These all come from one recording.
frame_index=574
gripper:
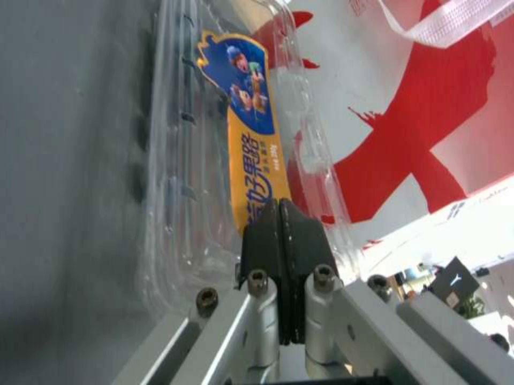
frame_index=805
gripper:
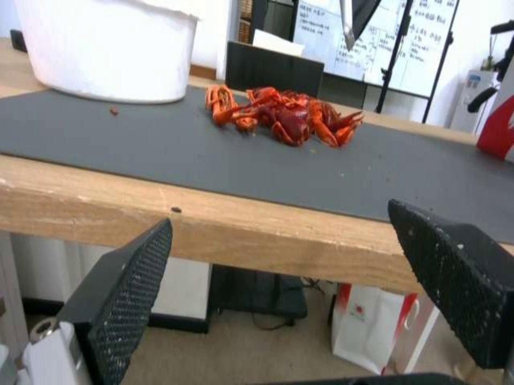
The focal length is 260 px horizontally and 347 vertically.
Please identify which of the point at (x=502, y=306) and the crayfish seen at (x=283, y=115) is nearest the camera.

The point at (x=502, y=306).

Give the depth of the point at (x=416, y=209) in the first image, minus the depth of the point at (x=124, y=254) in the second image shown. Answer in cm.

13.9 cm.

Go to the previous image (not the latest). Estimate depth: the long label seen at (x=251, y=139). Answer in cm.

About 16.3 cm.

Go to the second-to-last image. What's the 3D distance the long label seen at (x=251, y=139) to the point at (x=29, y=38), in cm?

About 10.9 cm.

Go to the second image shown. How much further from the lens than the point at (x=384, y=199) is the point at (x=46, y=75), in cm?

About 7.7 cm.

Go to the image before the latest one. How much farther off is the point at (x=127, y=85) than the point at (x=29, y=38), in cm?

About 3.8 cm.

